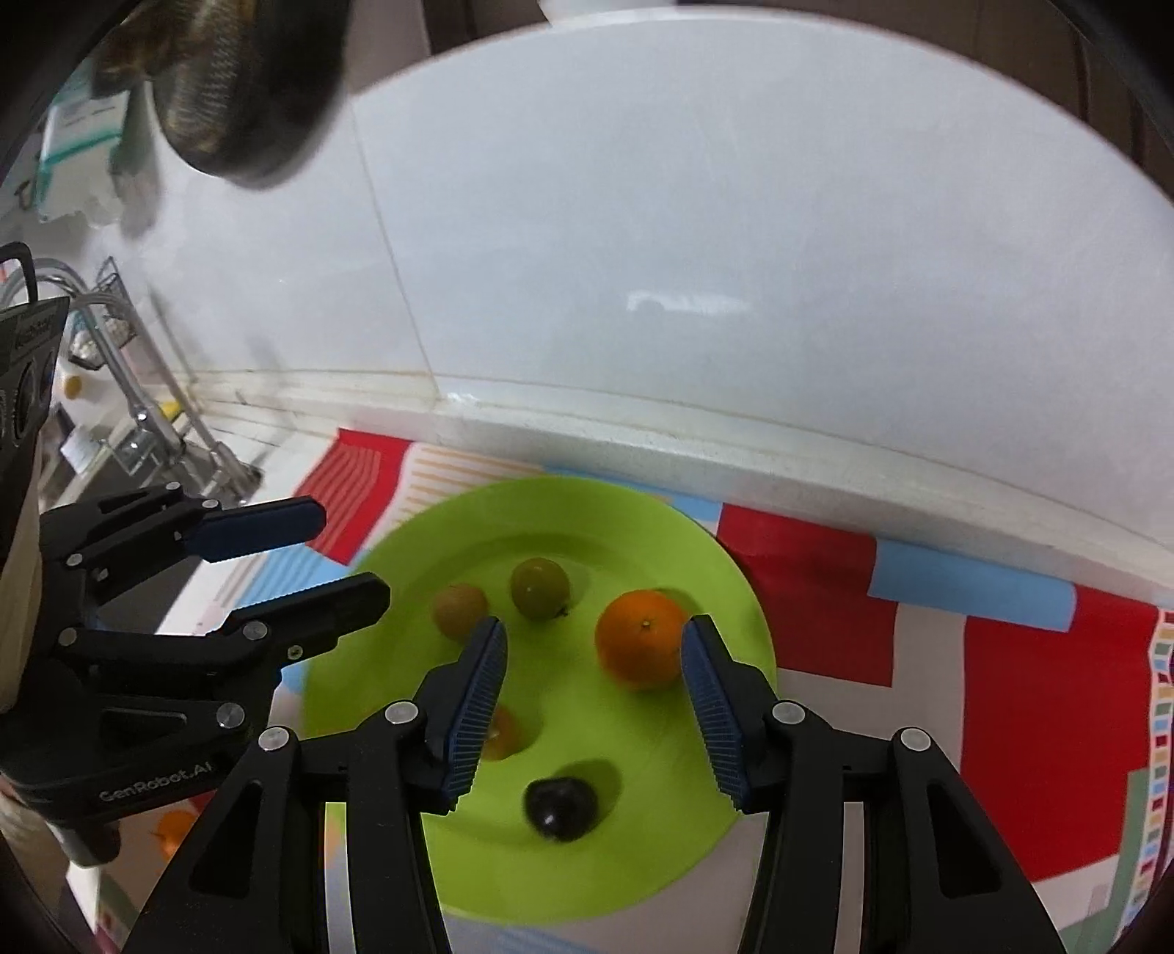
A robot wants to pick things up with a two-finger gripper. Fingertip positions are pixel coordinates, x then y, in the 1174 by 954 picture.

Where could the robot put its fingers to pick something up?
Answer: [[506, 572], [585, 620]]

